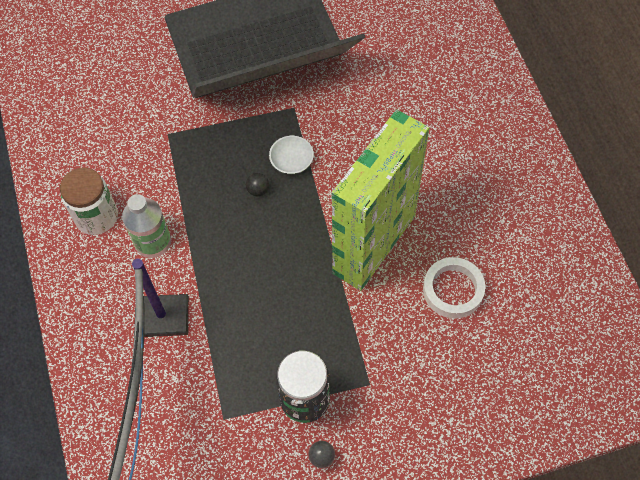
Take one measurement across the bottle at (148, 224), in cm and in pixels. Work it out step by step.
Real span ≈ 6.4 cm
Edge pixels: (128, 233), (163, 218)
Span in pixels = √((163 - 128)² + (233 - 218)²) = 38 px
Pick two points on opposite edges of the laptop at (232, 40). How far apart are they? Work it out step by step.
Real span ≈ 31.0 cm
Edge pixels: (178, 57), (326, 12)
Span in pixels = √((326 - 178)² + (57 - 12)²) = 155 px
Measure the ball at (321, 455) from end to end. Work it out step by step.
Real span ≈ 4.0 cm
Edge pixels: (321, 441), (321, 467)
Span in pixels = 467 - 441 = 26 px
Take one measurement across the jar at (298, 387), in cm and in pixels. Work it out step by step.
Real span ≈ 8.0 cm
Edge pixels: (277, 387), (329, 387)
Span in pixels = 329 - 277 = 52 px
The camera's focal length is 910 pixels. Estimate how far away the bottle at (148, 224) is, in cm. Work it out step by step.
Depth = focal length × real span / span in pixels = 910 × 6.4 / 38 = 153.3 cm
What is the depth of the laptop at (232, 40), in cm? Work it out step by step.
Depth = focal length × real span / span in pixels = 910 × 31.0 / 155 = 182.0 cm
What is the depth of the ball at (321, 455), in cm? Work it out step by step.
Depth = focal length × real span / span in pixels = 910 × 4.0 / 26 = 140.0 cm
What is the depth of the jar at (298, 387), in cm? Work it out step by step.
Depth = focal length × real span / span in pixels = 910 × 8.0 / 52 = 140.0 cm
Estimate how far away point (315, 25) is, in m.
1.831
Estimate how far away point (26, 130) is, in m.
1.747
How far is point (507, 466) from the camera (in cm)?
145.0
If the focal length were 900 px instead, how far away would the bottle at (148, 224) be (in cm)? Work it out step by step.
Depth = focal length × real span / span in pixels = 900 × 6.4 / 38 = 151.6 cm
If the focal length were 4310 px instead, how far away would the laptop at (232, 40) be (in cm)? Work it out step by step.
Depth = focal length × real span / span in pixels = 4310 × 31.0 / 155 = 862.0 cm
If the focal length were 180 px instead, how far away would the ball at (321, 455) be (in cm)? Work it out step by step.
Depth = focal length × real span / span in pixels = 180 × 4.0 / 26 = 27.7 cm
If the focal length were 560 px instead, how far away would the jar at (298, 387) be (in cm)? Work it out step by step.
Depth = focal length × real span / span in pixels = 560 × 8.0 / 52 = 86.2 cm
